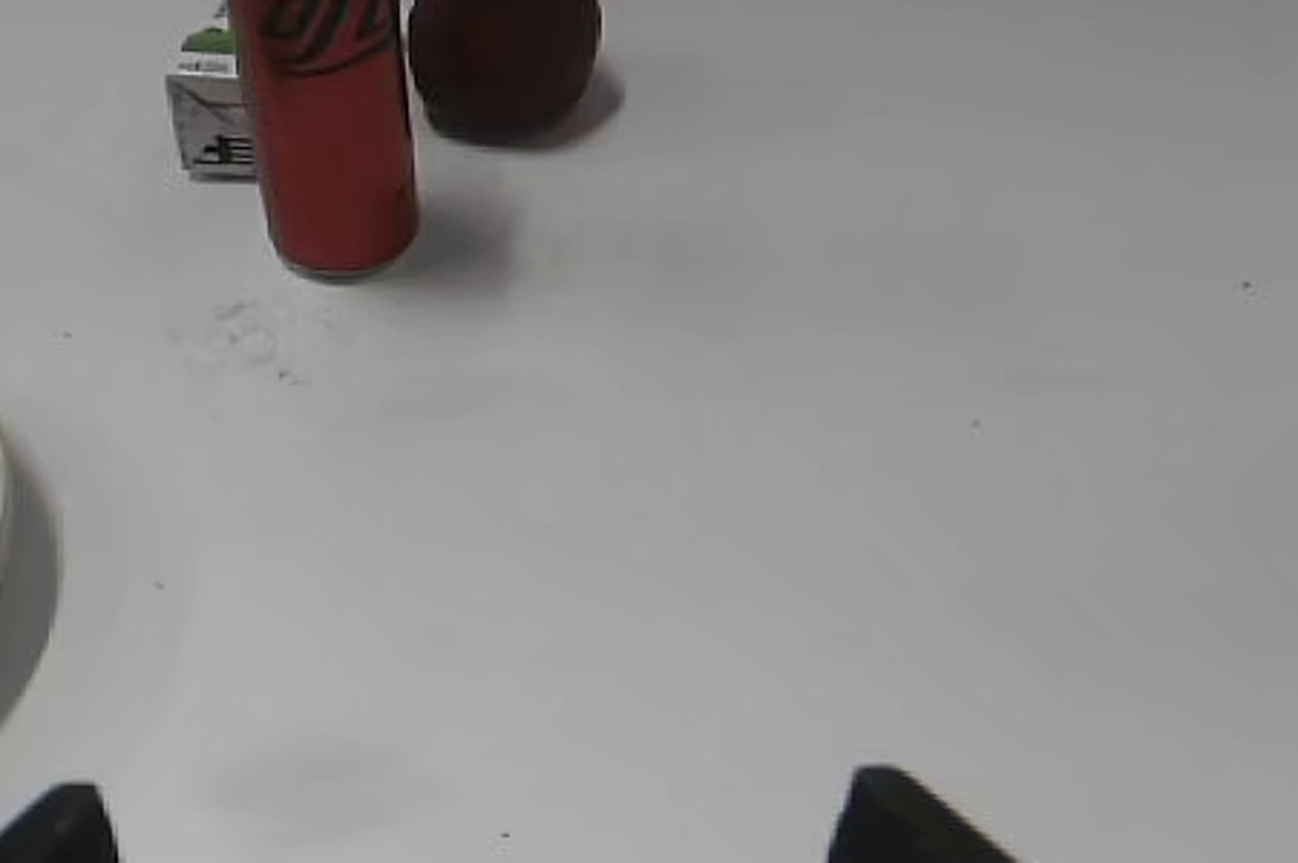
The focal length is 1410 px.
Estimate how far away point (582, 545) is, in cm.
42.6
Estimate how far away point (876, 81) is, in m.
0.562
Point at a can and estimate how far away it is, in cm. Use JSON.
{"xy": [318, 24], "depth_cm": 42.4}
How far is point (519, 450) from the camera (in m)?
0.452
